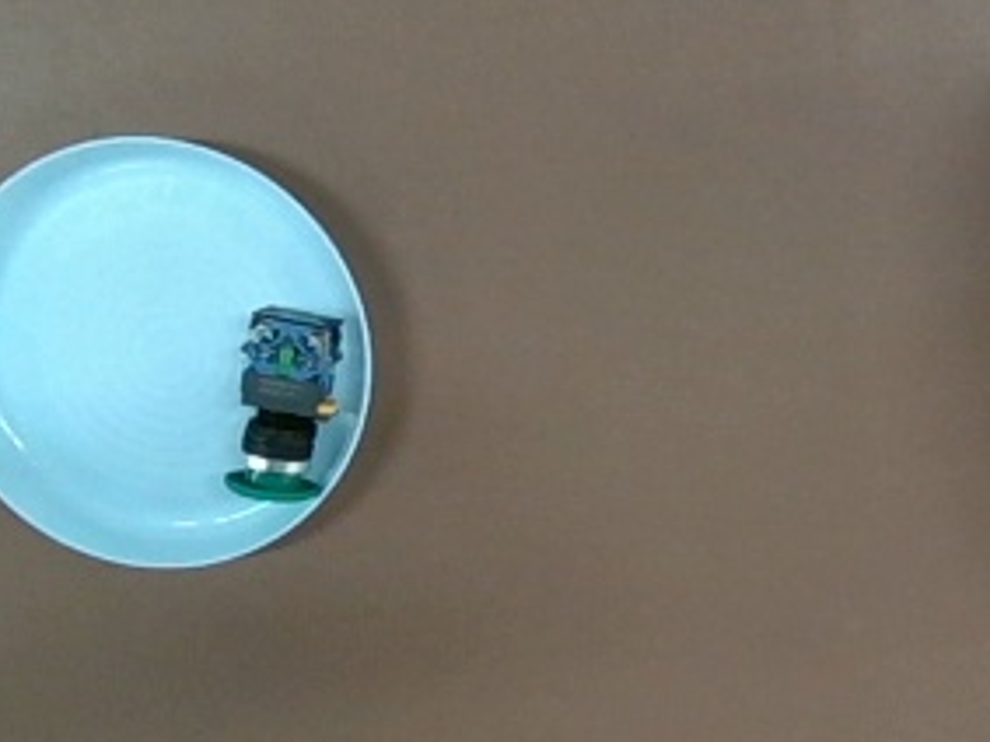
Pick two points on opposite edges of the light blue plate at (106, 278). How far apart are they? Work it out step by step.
True size ~ 18.4 cm
Edge pixels: (152, 138), (152, 565)
Size in the image = 565 - 138 = 427 px
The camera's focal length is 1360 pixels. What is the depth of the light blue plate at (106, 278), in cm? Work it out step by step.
Distance from the camera = focal length * true size / size in the image = 1360 * 18.4 / 427 = 58.6 cm
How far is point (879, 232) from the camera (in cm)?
58.3
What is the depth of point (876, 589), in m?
0.613
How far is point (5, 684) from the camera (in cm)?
61.8
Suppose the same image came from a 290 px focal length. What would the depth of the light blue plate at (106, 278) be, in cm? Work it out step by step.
Distance from the camera = focal length * true size / size in the image = 290 * 18.4 / 427 = 12.5 cm
